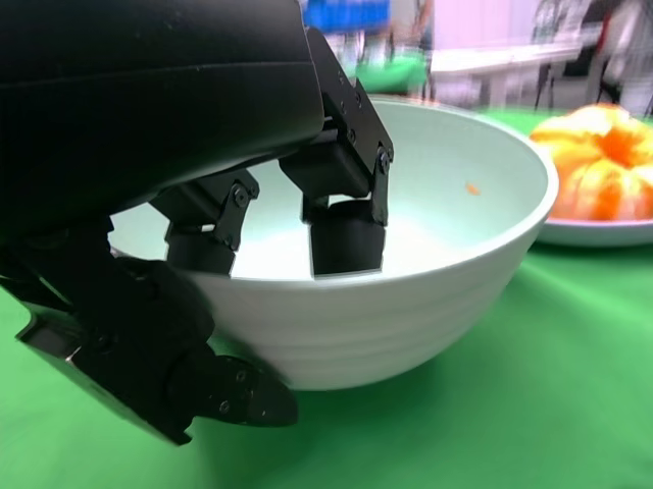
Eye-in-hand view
Is the spot at (423, 214) at a shallower depth than the spot at (260, 418)?
(A) Yes (B) No
(B) No
At what distance from the camera does the spot at (21, 356) appear?
(A) 233 mm (B) 161 mm
(A) 233 mm
From the camera, how far is the spot at (485, 78)?
(A) 1267 mm (B) 2570 mm
(A) 1267 mm
Okay, the spot at (346, 107) versus the spot at (482, 419): which one's closer to the camera?
(A) the spot at (346, 107) (B) the spot at (482, 419)
(A) the spot at (346, 107)
what depth is the spot at (46, 377) at
(A) 144 mm (B) 214 mm (C) 97 mm (D) 319 mm
(B) 214 mm
Measure how far the spot at (260, 418) and the spot at (482, 419) are from each other.
(A) 112 mm (B) 1174 mm (C) 536 mm (D) 245 mm
(A) 112 mm
